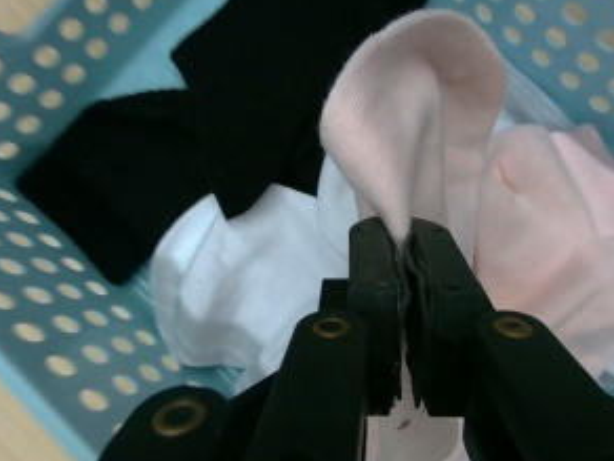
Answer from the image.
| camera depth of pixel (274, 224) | 7.9 inches. |
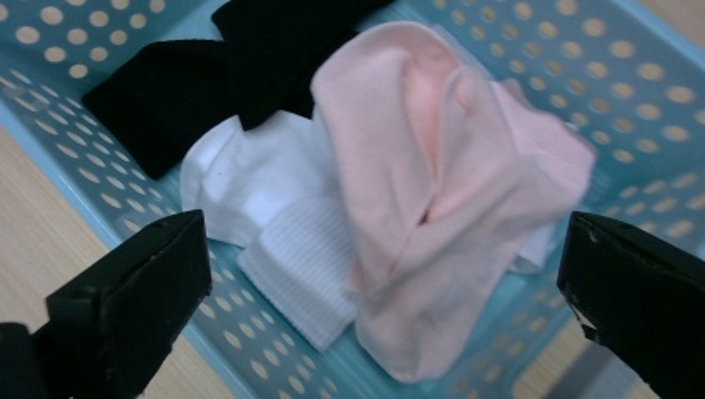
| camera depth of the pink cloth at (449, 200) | 7.2 inches. |
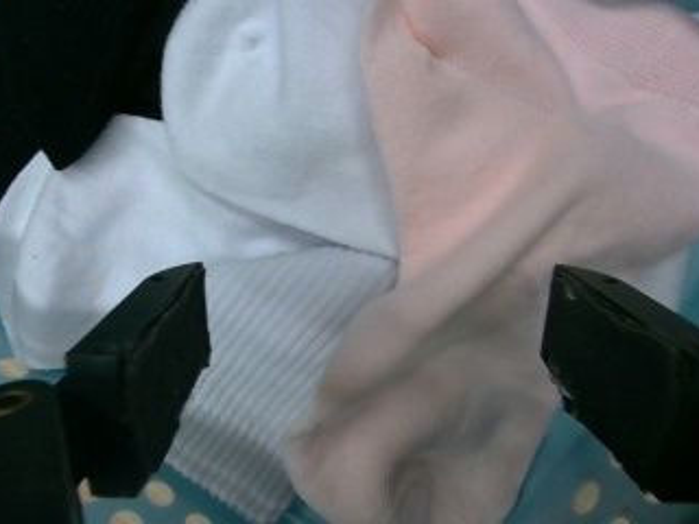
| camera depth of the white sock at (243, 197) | 5.1 inches. |
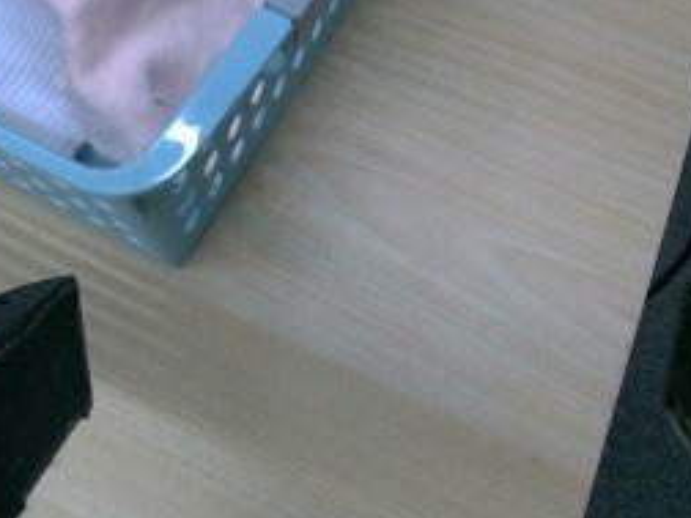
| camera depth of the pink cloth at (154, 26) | 8.2 inches. |
